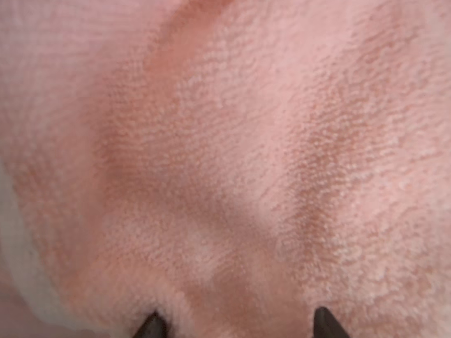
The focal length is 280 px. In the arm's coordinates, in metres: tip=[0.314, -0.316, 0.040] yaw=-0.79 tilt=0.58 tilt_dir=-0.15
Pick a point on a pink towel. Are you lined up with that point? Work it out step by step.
Pink towel: at (253, 134)
Where the gripper would land: (237, 326)
Gap right in the picture ≈ 0.006 m
Gap up in the picture ≈ 0.060 m
Picture right, in the arm's axes = (cos(yaw), sin(yaw)) = (cos(-0.79), sin(-0.79)) = (0.704, -0.710)
Picture up, in the arm's axes = (-sin(yaw), cos(yaw)) = (0.710, 0.704)
Move = gap right · picture right + gap up · picture up = 0.006 · (0.704, -0.710) + 0.060 · (0.710, 0.704) = (0.047, 0.038) m
New position = tip + move = (0.314, -0.316) + (0.047, 0.038) = (0.361, -0.278) m
Length of the move = √(0.047² + 0.038²) = 0.060 m
Lined up (within 0.02 m)? 0.060 ≥ 0.02, so no
